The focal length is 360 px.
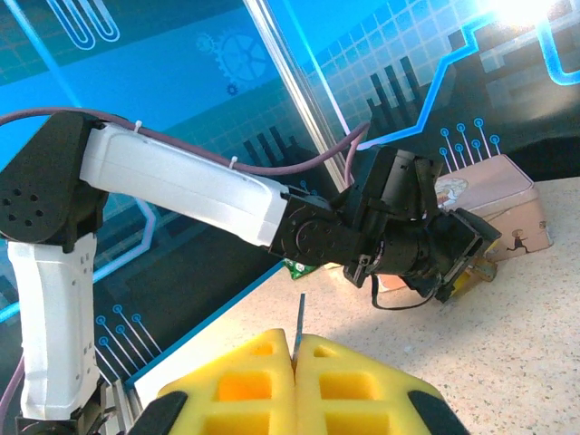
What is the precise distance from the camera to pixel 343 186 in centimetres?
101.6

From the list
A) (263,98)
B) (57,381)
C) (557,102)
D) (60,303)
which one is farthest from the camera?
(263,98)

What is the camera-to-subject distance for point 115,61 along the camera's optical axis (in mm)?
749

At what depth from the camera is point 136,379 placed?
72.1cm

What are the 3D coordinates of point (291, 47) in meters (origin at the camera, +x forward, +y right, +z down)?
(0.928, 0.000, -0.456)

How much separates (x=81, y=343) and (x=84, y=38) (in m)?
0.65

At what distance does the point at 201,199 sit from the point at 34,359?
9.16 inches

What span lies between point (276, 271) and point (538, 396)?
629mm

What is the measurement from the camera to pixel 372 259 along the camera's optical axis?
1.111ft

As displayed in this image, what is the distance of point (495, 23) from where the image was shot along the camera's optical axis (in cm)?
56.5

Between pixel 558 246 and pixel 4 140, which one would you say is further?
pixel 4 140

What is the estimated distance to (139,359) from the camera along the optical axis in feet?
2.47

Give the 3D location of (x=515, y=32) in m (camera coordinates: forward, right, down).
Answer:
(0.552, 0.352, -0.297)

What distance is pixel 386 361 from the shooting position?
0.41m

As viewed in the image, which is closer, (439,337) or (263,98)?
(439,337)

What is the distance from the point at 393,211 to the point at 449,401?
0.604 ft

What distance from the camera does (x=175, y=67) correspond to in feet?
2.66

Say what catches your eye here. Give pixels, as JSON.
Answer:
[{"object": "key", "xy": [299, 318]}]
